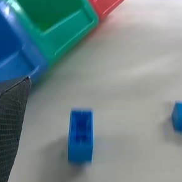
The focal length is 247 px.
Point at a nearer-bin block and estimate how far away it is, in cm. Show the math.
Position in the image: (80, 134)
Endpoints: (80, 109), (80, 163)
Size in the image = 163 - 109 = 54 px
True size ≈ 3.7 cm
Depth = focal length · true size / size in the image = 247 · 3.7 / 54 = 16.9 cm
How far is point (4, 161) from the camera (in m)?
0.074
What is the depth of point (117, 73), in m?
0.263
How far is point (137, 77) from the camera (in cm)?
25.9
